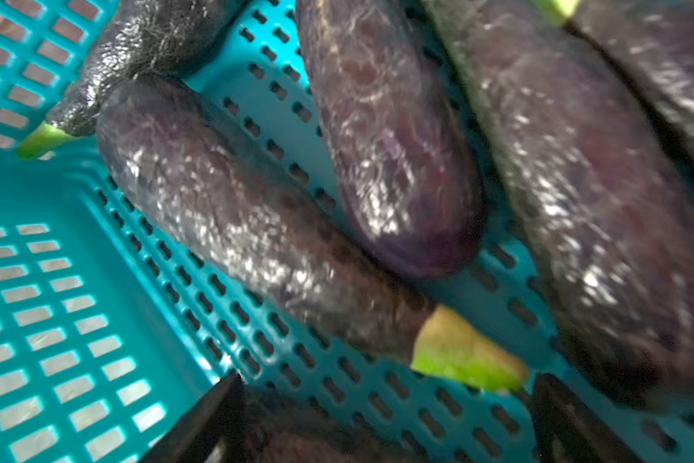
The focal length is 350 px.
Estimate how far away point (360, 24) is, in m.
0.097
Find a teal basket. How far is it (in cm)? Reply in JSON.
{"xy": [70, 328], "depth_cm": 13.6}
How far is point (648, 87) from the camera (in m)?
0.086
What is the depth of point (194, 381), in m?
0.140
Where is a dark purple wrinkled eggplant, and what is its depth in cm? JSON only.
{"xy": [194, 175], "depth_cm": 10.8}
